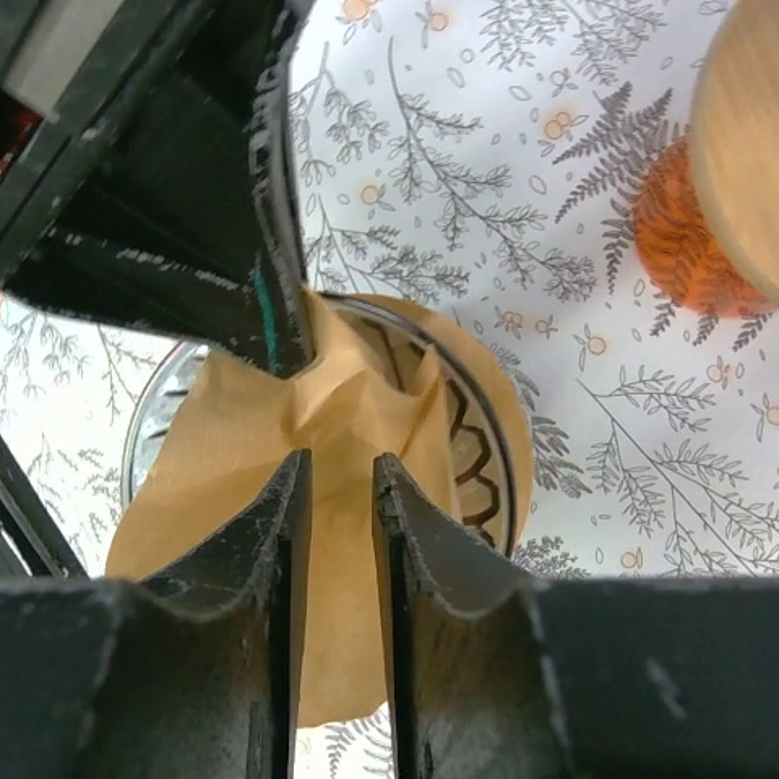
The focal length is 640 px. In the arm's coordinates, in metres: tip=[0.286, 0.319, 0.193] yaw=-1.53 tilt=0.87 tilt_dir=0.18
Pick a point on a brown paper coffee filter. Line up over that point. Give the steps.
Brown paper coffee filter: at (242, 417)
Spot straight below the gripper: (350, 458)
Gap right in the image ≈ -0.031 m
Gap up in the image ≈ 0.010 m
Image right, in the arm's axes = (cos(yaw), sin(yaw)) = (cos(-1.53), sin(-1.53)) = (0.041, -0.999)
Image up, in the arm's axes = (-sin(yaw), cos(yaw)) = (0.999, 0.041)
Move = gap right · image right + gap up · image up = -0.031 · (0.041, -0.999) + 0.010 · (0.999, 0.041) = (0.009, 0.031) m
Target = tip + move = (0.286, 0.319) + (0.009, 0.031) = (0.295, 0.350) m
Length of the move = √(0.009² + 0.031²) = 0.032 m
Already lined up (within 0.02 m)? 0.032 ≥ 0.02, so no
